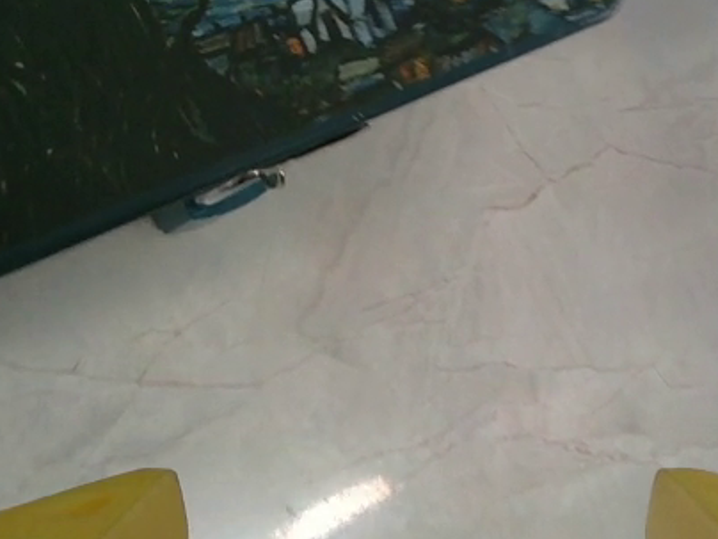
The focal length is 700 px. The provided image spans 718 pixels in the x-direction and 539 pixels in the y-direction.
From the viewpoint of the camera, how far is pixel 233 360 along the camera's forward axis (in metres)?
0.181

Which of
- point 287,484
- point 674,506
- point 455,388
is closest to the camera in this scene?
point 674,506

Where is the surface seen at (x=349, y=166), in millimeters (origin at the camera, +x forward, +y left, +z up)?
(198, 3, 29)

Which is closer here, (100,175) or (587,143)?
(100,175)

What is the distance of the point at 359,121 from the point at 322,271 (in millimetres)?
84

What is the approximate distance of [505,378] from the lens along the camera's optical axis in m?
0.227

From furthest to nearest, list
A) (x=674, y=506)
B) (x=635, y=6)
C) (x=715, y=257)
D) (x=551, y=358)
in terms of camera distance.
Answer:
(x=715, y=257) → (x=635, y=6) → (x=551, y=358) → (x=674, y=506)

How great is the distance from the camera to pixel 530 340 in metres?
0.233

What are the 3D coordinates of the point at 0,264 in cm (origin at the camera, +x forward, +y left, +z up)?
(8.7, 4.3, 0.1)

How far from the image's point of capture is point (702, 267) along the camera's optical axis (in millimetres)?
285

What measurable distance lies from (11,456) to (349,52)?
0.113 metres

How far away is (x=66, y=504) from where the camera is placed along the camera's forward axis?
8.3cm

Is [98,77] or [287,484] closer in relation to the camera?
[98,77]

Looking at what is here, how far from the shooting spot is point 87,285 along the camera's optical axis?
16.3cm

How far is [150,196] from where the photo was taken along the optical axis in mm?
96

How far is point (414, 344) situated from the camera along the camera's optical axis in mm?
209

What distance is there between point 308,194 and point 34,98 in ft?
0.348

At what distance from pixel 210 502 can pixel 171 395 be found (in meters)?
0.029

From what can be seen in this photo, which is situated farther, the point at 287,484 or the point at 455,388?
the point at 455,388

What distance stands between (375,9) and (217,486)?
0.402 ft

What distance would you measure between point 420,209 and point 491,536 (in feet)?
0.352

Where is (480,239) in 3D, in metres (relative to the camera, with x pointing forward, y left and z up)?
(0.222, -0.039, 0.010)

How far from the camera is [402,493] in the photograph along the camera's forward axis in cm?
20.6
